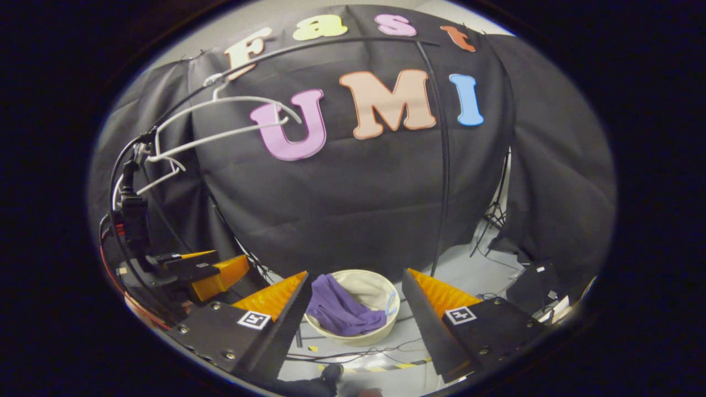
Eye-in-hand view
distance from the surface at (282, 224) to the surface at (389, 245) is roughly 0.57m
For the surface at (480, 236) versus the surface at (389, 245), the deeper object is the surface at (480, 236).
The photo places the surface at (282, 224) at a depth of 0.76m.
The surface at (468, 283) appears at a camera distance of 1.02m.
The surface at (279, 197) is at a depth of 0.69m.
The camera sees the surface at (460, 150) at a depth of 0.67m.
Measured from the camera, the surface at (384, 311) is 0.67m away.
